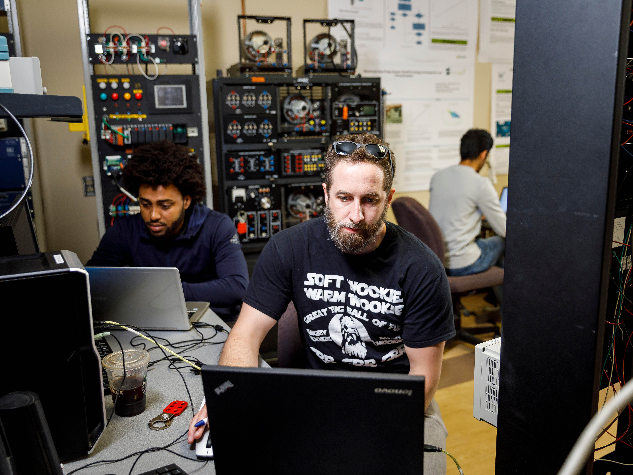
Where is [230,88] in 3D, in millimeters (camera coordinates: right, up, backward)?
(-520, 903, -3010)

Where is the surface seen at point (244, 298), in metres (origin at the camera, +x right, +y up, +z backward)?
(-0.22, -0.19, -1.51)

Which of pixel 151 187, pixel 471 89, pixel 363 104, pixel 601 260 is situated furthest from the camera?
pixel 471 89

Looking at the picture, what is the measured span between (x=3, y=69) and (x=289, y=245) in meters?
0.87

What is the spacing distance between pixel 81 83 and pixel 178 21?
0.75 meters

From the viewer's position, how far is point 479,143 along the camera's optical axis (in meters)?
3.08

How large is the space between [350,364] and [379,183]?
53cm

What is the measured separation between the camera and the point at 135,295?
61.8 inches

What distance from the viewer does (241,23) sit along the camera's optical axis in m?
3.44

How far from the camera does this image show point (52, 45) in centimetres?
305

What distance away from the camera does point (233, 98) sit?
3023 millimetres

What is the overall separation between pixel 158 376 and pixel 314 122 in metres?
2.20

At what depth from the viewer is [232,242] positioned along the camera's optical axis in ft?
7.04

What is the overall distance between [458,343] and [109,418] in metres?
2.49

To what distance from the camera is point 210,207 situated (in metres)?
2.92

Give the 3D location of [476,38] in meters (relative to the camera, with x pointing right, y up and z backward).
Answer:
(1.34, 1.67, -4.15)

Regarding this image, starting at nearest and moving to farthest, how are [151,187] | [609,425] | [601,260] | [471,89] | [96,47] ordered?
[601,260] → [609,425] → [151,187] → [96,47] → [471,89]

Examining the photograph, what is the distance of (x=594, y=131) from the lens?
2.88ft

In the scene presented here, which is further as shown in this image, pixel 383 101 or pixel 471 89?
pixel 471 89

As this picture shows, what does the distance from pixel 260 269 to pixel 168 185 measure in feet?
2.64

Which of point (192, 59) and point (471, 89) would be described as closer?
point (192, 59)

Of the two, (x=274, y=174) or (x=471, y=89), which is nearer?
(x=274, y=174)

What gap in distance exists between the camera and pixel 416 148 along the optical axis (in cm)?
405
